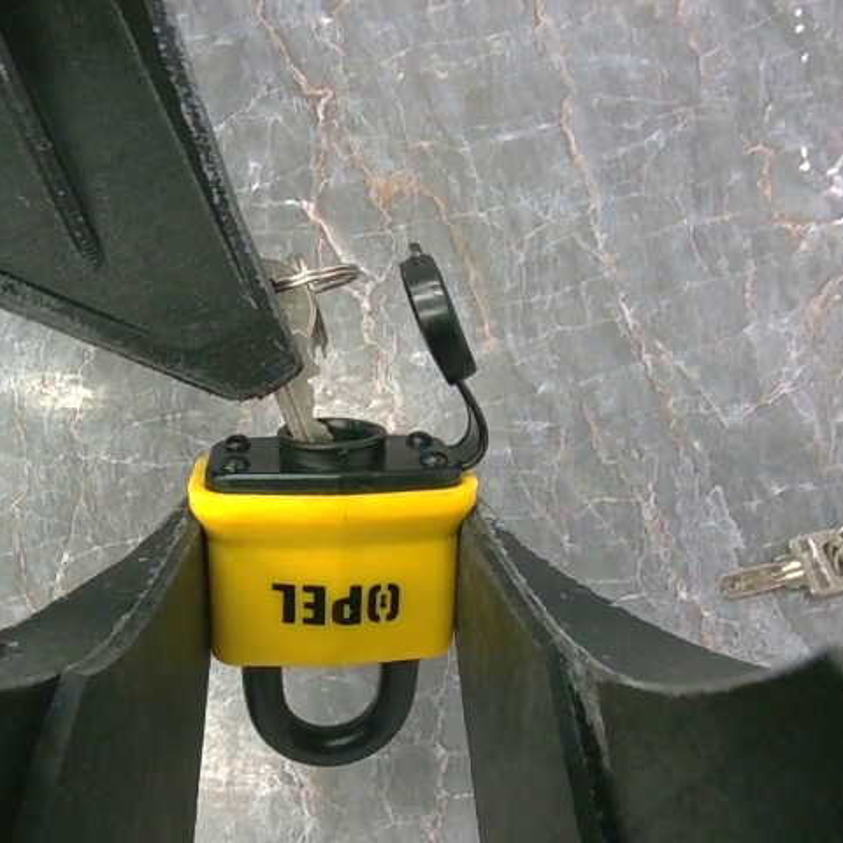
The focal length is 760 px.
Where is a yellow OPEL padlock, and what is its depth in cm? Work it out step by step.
Pixel: (331, 517)
Endpoints: (194, 474), (460, 521)
Size in pixels = sqrt((460 - 194)^2 + (521 - 474)^2) = 270 px
Real size: about 4.6 cm
Distance = focal length * real size / size in pixels = 760 * 4.6 / 270 = 12.9 cm
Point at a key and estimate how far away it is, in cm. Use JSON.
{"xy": [817, 566], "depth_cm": 23.0}
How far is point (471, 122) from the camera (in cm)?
27.8
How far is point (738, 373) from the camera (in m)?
0.251
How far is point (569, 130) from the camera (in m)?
0.277
